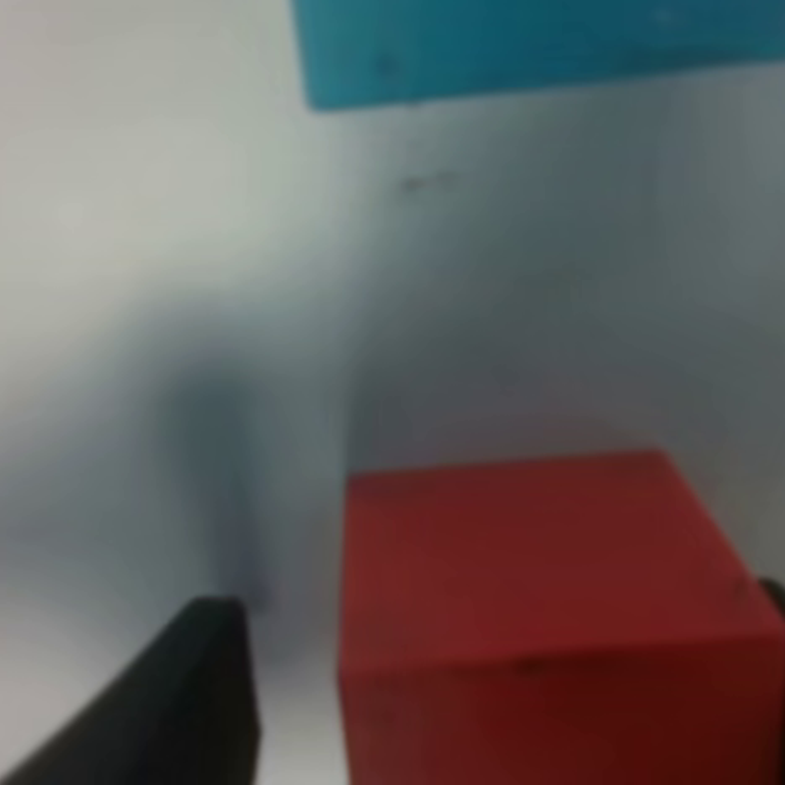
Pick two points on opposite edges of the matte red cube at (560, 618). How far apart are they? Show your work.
Actual size ≈ 4.0 cm
Opposite edges: (343, 618), (780, 618)
Size in pixels = 780 - 343 = 437 px
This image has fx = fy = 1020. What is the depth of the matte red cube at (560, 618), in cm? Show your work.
Depth = focal length * actual size / size in pixels = 1020 * 4.0 / 437 = 9.3 cm
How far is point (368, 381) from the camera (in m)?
0.12
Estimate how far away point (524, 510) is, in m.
0.12
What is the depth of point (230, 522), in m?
0.13
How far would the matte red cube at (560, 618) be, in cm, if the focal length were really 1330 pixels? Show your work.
Depth = focal length * actual size / size in pixels = 1330 * 4.0 / 437 = 12.2 cm
